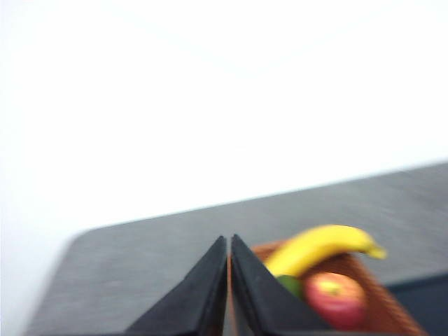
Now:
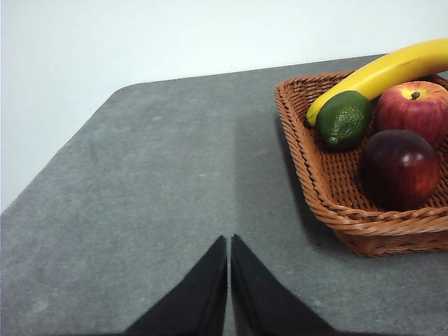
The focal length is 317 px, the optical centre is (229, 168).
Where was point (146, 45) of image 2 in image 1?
[98, 196]
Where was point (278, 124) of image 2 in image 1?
hidden
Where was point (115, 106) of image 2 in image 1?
[68, 265]
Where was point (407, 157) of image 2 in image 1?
out of view
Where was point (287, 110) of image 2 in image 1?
hidden
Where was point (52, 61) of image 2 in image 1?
[0, 217]
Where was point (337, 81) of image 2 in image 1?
[271, 251]
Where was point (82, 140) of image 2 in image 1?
[37, 320]
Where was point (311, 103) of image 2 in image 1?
hidden
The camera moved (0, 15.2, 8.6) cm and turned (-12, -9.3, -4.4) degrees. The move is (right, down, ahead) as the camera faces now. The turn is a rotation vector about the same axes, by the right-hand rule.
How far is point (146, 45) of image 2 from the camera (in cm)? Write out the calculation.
Match in image 1: (98, 196)
Lens distortion: small
With the camera's turn undone = (98, 196) rotated by (12, 9.3, 4.4) degrees = (155, 122)
Disparity in y = 122 − 45 = 77 px
Pixels from centre = 122 − 168 = -46 px
Depth = (focal length × move down − pixels from centre × move ahead) ÷ disparity = (317 × 15.2 − (-46) × 8.6) ÷ 77 = (4818.4 − (-395.6)) ÷ 77 = 5214 ÷ 77 = 67.7 cm
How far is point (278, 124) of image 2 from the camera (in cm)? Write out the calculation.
Match in image 1: hidden, so can't triangulate
Depth by eye ≈ 46.5 cm
